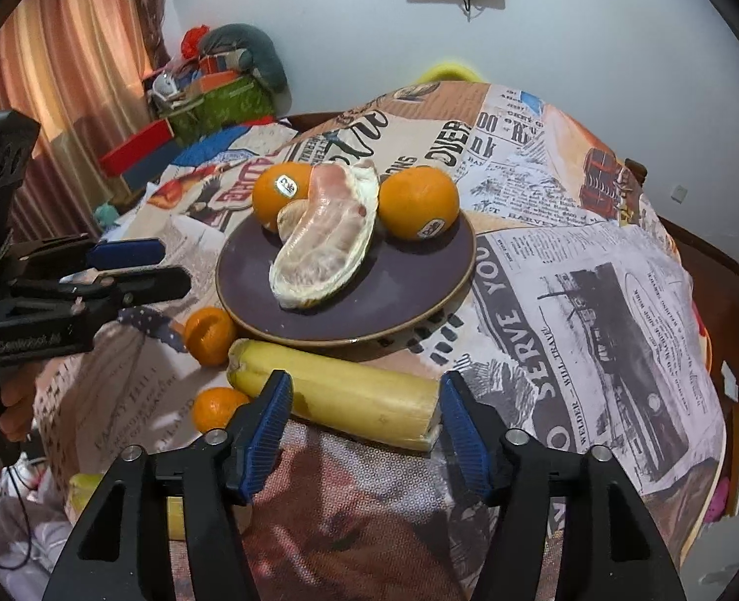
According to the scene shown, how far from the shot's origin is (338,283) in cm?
19.1

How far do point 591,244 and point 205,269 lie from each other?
0.34 m

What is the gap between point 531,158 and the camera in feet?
1.17

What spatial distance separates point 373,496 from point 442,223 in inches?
6.79

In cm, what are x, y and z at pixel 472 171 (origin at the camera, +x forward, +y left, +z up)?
(32.9, -12.3, 15.4)

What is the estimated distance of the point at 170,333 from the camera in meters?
0.19

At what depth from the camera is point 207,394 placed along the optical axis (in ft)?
0.43

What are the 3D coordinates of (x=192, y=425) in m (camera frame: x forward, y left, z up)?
(0.146, 0.103, -0.073)

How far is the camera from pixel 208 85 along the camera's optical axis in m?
1.06

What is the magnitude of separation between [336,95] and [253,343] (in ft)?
5.27

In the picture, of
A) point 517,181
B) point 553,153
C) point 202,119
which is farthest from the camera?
point 202,119

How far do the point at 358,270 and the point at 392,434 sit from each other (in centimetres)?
11.3

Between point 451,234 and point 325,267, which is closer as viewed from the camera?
point 325,267

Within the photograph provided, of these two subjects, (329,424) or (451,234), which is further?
(451,234)

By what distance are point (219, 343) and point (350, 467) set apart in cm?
10.4

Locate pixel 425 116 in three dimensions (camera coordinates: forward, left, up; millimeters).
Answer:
(410, -89, 287)

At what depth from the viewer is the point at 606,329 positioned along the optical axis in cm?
16.9

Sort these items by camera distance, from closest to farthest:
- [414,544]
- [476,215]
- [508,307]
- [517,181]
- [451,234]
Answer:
[414,544] < [508,307] < [451,234] < [476,215] < [517,181]

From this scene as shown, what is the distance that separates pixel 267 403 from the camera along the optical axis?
8.9cm

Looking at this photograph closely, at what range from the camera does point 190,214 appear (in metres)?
0.28

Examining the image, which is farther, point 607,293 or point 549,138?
point 549,138

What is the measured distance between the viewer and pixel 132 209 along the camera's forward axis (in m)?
0.76

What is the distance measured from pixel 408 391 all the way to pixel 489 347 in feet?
0.22
